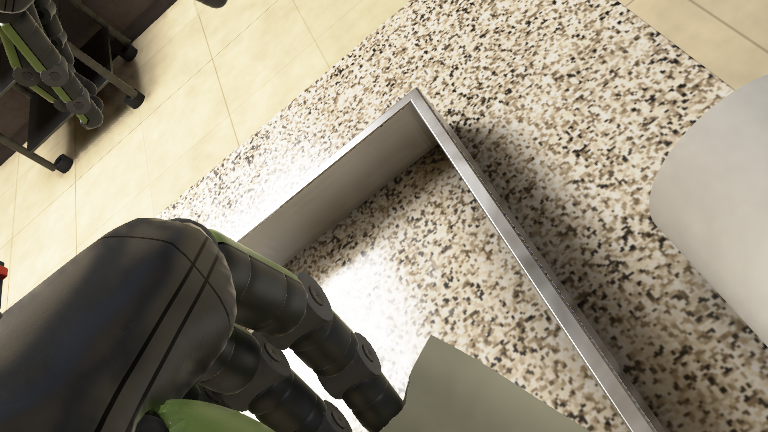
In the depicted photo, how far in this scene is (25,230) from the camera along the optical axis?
3154mm

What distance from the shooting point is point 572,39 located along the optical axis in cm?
57.6

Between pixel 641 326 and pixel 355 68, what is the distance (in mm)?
437

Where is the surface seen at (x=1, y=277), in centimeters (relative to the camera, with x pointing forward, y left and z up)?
(96.7, 56.4, -9.1)

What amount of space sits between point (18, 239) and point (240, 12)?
60.04 inches

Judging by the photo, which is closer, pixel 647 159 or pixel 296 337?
pixel 296 337

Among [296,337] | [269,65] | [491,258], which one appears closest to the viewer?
[296,337]

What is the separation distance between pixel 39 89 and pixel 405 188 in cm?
30.7

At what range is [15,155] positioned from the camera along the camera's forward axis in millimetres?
3688

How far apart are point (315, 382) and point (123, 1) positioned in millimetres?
3313

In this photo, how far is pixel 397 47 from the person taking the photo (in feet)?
2.329

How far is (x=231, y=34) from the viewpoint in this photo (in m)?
2.927

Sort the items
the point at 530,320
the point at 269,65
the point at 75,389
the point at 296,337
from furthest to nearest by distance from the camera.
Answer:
the point at 269,65, the point at 530,320, the point at 296,337, the point at 75,389

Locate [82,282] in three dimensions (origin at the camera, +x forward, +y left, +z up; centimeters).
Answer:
(10.7, 4.9, -1.1)

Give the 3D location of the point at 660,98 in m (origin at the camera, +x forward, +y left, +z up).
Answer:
(0.499, -0.211, 0.090)

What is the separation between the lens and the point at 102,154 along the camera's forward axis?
10.102 feet

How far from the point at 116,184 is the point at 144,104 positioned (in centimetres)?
44.6

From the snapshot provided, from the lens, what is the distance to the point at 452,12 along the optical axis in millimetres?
686

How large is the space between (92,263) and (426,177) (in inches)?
19.36

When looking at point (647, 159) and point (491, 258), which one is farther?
point (491, 258)

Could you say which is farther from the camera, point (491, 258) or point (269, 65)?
point (269, 65)

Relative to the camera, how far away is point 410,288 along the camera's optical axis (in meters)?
0.546

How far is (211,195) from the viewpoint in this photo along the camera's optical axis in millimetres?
774
